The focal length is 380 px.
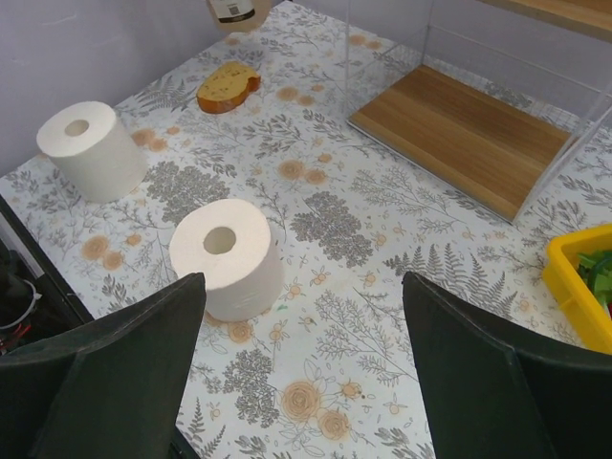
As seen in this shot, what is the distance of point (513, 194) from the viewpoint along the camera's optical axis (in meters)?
0.49

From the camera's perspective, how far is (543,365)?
0.06 meters

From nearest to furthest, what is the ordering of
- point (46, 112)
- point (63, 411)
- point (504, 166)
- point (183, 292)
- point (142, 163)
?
point (63, 411) → point (183, 292) → point (504, 166) → point (142, 163) → point (46, 112)

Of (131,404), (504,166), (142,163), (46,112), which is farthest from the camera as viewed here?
(46,112)

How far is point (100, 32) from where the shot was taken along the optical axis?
25.26 inches

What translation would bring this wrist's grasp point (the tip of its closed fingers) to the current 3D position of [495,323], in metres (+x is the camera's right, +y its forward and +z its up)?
(0.048, -0.057, -0.003)

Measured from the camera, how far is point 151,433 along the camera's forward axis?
0.10m

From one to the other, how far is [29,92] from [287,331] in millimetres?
582

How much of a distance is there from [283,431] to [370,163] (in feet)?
1.24

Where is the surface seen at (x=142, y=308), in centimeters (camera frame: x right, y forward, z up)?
(-4.5, 10.3, -2.1)

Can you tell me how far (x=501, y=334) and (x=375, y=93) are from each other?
0.63 meters

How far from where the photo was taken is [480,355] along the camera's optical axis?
0.08 metres

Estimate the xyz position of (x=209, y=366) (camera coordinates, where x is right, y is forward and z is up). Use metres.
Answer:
(-0.109, 0.425, -0.151)

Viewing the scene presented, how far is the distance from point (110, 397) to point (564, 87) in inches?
28.09

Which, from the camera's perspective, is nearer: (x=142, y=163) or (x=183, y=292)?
(x=183, y=292)

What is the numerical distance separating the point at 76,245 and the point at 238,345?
11.48 inches

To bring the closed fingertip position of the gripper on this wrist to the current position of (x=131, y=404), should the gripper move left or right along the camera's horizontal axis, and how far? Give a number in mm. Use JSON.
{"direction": "left", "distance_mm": 40}

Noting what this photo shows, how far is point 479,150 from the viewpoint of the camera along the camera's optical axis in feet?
1.78

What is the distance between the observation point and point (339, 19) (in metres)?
0.79

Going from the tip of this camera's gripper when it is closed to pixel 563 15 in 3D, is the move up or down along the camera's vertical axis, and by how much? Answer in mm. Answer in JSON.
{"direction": "up", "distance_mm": 193}

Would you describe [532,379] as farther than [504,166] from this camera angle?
No

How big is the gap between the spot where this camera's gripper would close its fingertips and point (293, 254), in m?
0.34

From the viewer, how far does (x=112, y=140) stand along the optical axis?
515 millimetres

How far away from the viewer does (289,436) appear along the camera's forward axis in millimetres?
380

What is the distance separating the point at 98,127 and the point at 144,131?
0.15 meters

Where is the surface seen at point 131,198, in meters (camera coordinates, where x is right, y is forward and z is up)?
(-0.267, 0.572, 0.054)

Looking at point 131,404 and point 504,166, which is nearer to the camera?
point 131,404
